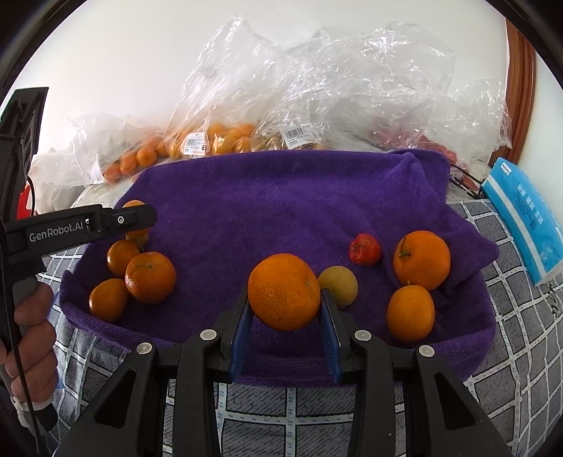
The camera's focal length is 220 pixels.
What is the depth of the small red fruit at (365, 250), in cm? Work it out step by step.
Actual size ≈ 2.3 cm
Endpoints: (365, 233), (365, 266)
Size in the image = 266 - 233 = 33 px
Distance from the camera = focal length * actual size / size in the image = 220 * 2.3 / 33 = 15.3 cm
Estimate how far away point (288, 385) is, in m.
0.096
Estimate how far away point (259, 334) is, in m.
0.126
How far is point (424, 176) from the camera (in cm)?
17.6
